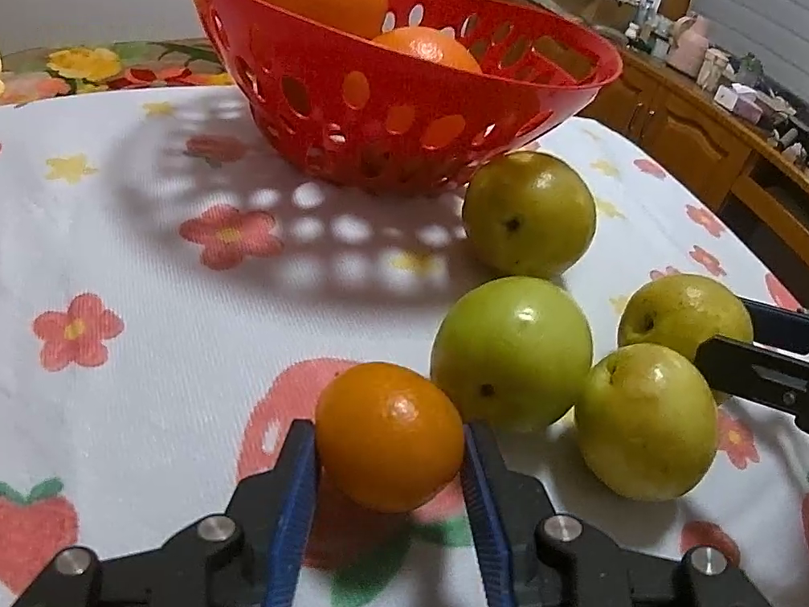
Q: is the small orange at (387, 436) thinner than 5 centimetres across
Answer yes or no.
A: yes
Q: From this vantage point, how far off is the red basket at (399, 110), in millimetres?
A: Looks like 179 millimetres.
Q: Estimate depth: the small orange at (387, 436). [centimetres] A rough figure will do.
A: It's roughly 10 centimetres from the lens.
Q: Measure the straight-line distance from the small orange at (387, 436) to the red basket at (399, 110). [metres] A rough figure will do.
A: Looks like 0.13 metres.
